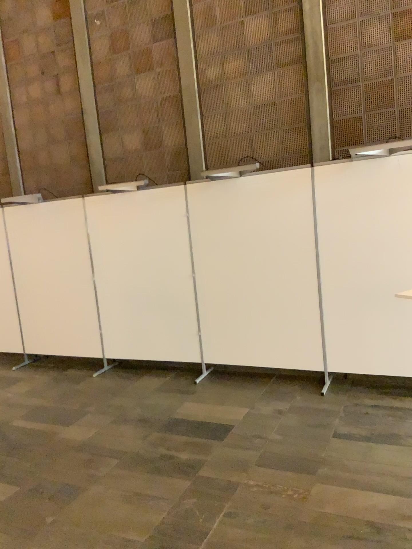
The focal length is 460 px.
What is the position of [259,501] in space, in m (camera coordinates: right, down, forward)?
(0.30, 1.30, 2.55)

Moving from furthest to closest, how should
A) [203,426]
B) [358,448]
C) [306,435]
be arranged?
[203,426] > [306,435] > [358,448]

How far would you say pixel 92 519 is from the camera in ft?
8.38

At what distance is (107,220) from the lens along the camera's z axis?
191 inches

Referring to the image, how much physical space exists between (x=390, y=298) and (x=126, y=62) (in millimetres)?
3472

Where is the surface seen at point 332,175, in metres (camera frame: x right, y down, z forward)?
(1.06, -0.77, 3.82)

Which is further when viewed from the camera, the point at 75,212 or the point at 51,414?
the point at 75,212

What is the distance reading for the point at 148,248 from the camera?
4688mm

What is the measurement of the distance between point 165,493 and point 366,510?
1.13m

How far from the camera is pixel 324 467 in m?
2.83

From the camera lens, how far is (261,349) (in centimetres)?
433

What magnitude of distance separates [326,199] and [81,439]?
108 inches

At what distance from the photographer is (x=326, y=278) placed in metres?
3.96

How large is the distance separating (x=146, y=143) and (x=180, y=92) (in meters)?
0.63

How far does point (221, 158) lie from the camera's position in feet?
14.7

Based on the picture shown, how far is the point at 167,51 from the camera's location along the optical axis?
4516mm

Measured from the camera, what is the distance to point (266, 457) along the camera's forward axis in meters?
3.00

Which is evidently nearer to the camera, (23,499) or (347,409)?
(23,499)

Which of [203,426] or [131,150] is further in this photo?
[131,150]

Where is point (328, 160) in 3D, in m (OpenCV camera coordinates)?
(1.06, -0.93, 3.96)

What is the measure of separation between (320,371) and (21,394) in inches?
113

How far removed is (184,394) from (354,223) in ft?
6.97

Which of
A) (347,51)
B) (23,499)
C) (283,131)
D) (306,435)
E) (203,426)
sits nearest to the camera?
(23,499)
